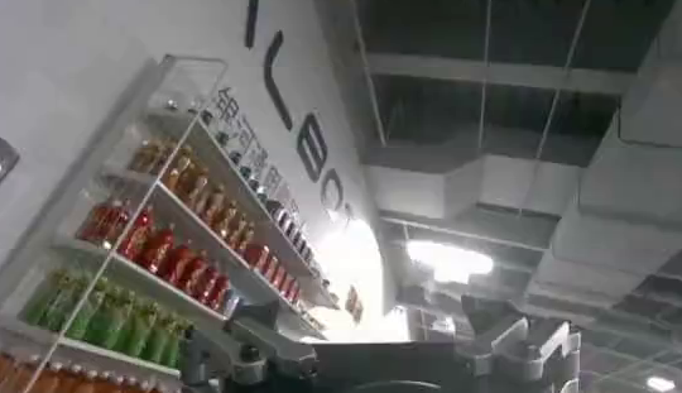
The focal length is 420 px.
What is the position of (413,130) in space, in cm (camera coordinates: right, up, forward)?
(86.2, 77.3, 494.7)

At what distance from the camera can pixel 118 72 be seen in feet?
5.74

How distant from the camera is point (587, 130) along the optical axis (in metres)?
3.98

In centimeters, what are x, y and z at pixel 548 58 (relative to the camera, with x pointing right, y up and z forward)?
(157.9, 104.3, 313.1)

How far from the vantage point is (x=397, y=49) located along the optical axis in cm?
374.0

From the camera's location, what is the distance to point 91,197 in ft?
5.51

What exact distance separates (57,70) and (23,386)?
1.06m

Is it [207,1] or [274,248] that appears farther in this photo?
[274,248]

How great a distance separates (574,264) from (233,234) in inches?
168.86

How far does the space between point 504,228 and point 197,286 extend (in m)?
4.27

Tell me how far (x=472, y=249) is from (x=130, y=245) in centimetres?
530.5

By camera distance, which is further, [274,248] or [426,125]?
[426,125]

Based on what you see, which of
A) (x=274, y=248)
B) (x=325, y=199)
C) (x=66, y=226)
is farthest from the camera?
(x=325, y=199)

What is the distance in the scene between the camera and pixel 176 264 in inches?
74.13

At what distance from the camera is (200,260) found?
2.02m

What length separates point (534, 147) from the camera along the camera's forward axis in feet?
13.86

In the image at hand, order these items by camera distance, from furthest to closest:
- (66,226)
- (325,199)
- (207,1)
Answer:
(325,199) > (207,1) > (66,226)

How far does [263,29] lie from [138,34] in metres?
0.99

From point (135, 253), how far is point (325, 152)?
7.881ft

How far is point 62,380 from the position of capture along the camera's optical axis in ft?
4.69

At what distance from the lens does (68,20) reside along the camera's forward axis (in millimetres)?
1532

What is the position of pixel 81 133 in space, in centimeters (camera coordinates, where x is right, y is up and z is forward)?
(-100.2, 24.3, 164.3)

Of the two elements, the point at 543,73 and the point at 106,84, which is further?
the point at 543,73
